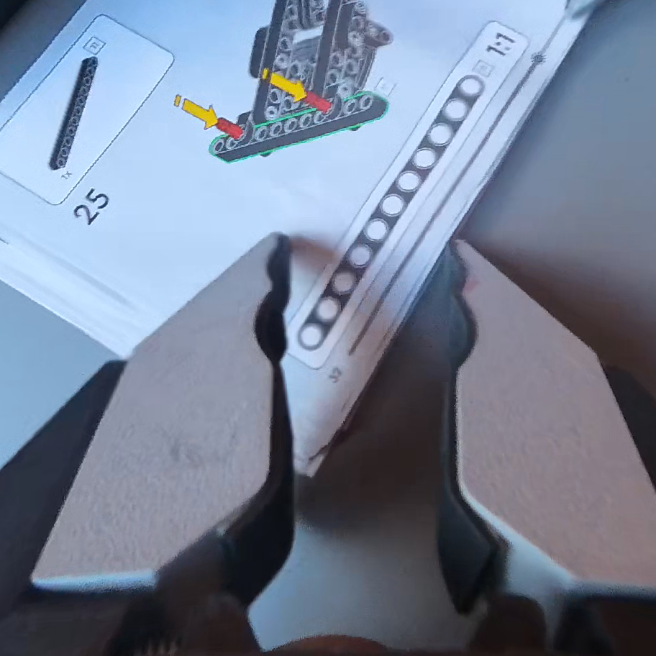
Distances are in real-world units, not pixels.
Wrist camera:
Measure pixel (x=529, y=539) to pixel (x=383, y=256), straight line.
3.8 inches

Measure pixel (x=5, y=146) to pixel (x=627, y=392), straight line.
6.6 inches

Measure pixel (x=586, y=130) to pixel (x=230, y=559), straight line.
5.8 inches

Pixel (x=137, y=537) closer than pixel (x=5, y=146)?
yes

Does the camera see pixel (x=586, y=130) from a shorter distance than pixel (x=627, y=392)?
no

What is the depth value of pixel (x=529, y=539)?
2.6 inches

